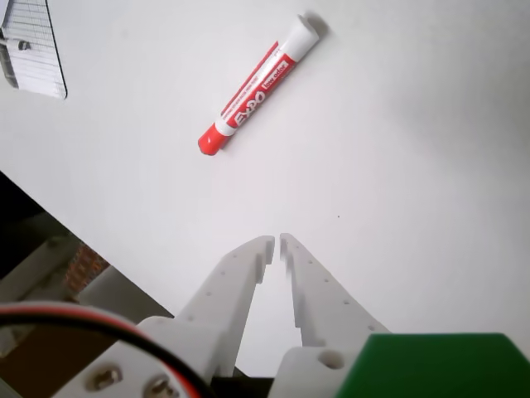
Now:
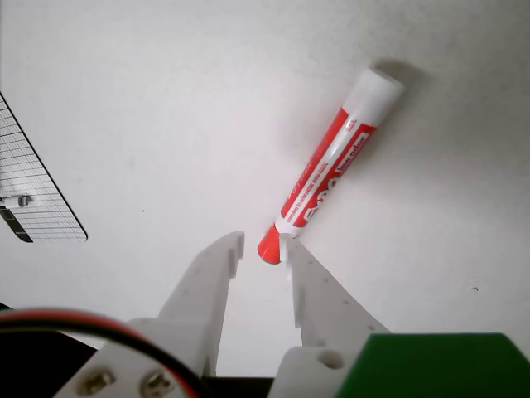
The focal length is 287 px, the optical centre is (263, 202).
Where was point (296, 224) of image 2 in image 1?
[229, 123]
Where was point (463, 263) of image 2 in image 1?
[336, 195]
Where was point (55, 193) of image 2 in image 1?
[52, 46]
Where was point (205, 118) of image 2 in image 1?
[186, 19]
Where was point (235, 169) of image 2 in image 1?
[198, 69]
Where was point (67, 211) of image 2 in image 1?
[56, 65]
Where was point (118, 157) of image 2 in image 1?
[111, 30]
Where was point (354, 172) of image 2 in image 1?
[280, 99]
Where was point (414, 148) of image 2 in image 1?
[321, 92]
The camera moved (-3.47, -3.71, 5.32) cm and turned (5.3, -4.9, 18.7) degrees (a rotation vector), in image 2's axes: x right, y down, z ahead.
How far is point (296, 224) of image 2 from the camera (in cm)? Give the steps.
Same point in image 1: (229, 123)
Lens distortion: small
With the camera's turn undone = (229, 123) rotated by (-5.3, 4.9, -18.7) degrees = (235, 162)
Disparity in y = 162 − 224 = -62 px
Pixels from centre = 162 − 202 = -40 px
Depth = (focal length × move down − pixels from centre × move ahead) ÷ disparity = (287 × (-3.71) − (-40) × 5.32) ÷ (-62) = (-1064.77 − (-212.8)) ÷ (-62) = -851.97 ÷ (-62) = 13.7 cm
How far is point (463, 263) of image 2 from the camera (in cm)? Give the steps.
Same point in image 1: (336, 195)
Lens distortion: small
With the camera's turn undone = (336, 195) rotated by (-5.3, 4.9, -18.7) degrees = (360, 194)
Disparity in x = 360 − 463 = -103 px
Pixels from centre = 360 − 263 = 97 px
Depth = (focal length × move right − pixels from centre × move ahead) ÷ disparity = (287 × (-3.47) − 97 × 5.32) ÷ (-103) = (-995.89 − 516.04) ÷ (-103) = -1511.93 ÷ (-103) = 14.7 cm
